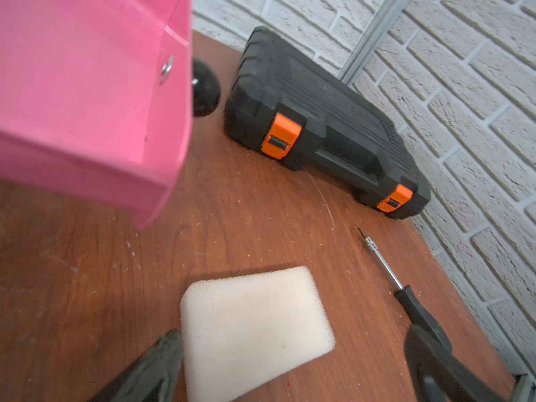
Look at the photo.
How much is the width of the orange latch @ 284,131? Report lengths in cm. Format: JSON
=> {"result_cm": 3.5}
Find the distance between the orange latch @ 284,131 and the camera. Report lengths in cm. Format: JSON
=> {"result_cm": 28.8}
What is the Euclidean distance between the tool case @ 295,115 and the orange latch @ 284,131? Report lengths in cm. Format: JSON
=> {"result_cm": 2.4}
